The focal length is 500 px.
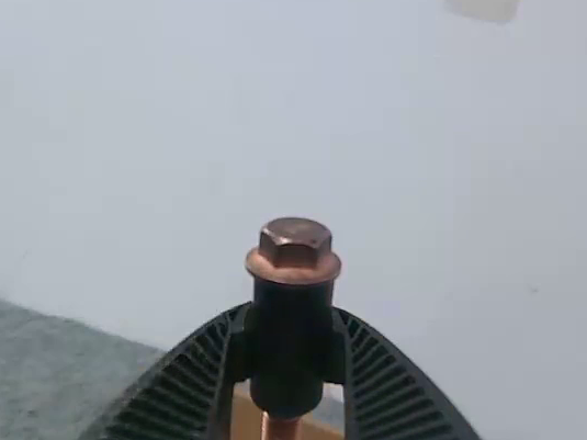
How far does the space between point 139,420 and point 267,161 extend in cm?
43.0

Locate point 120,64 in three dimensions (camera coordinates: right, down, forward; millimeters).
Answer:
(-180, -162, 520)

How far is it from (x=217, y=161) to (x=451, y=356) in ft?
1.020

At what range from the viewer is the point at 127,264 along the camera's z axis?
1.767ft

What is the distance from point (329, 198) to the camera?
19.59 inches

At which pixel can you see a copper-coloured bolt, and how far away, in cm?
(293, 248), 11.2 cm

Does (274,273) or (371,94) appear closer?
(274,273)

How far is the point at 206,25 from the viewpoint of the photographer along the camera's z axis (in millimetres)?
497

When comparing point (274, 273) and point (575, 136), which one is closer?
point (274, 273)

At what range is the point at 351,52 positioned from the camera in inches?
18.57

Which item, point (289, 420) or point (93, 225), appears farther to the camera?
point (93, 225)

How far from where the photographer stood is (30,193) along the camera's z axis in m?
0.546

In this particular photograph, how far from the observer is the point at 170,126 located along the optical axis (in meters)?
0.517

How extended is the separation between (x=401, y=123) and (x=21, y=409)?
15.89 inches

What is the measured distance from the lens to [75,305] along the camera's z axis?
553 mm

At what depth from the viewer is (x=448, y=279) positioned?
0.495 meters

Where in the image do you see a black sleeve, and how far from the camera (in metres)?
(289, 356), 0.116 metres

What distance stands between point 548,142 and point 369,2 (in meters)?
0.212

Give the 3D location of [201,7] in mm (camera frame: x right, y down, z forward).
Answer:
(-92, -213, 496)
